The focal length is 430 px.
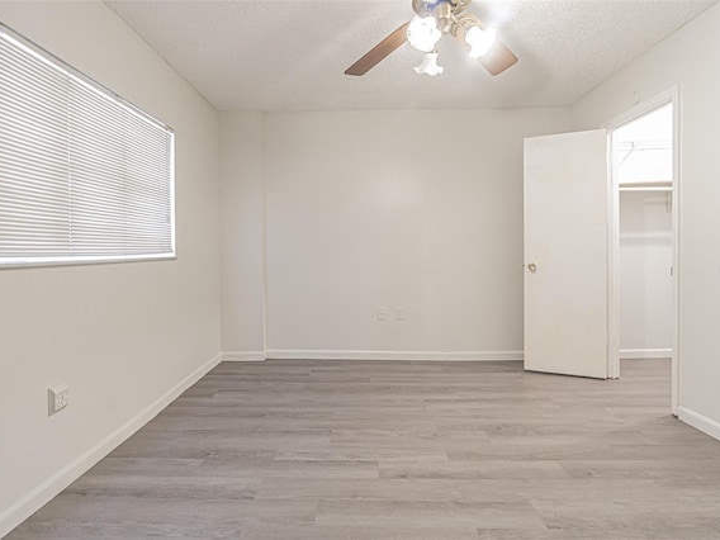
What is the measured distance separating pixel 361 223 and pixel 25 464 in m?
3.17

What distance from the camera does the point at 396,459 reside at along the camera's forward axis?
7.27 ft

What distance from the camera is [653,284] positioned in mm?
4301

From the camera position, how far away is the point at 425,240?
430 centimetres

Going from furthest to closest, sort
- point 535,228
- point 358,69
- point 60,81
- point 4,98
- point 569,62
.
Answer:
point 535,228 > point 569,62 > point 358,69 > point 60,81 > point 4,98

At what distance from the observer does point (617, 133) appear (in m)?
3.64

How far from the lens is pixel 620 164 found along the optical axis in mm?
4180

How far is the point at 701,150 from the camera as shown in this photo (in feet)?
8.39

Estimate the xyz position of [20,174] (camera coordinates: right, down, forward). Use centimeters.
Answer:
(-138, -39, 177)

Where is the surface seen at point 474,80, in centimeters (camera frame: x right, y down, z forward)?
(93, -153, 350)

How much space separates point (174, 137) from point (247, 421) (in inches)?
84.8

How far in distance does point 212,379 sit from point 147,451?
134cm

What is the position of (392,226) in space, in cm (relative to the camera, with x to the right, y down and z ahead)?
(32, -44, 431)

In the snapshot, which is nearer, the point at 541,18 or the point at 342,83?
the point at 541,18

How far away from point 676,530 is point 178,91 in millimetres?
3910

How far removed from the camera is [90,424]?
2.18 meters

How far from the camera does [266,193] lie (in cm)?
436

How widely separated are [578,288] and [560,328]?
15.1 inches

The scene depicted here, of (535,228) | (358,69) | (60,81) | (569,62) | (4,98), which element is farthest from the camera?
(535,228)

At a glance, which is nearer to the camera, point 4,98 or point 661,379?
point 4,98

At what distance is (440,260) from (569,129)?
5.83ft

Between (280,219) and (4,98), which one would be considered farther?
(280,219)

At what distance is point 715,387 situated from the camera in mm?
2463
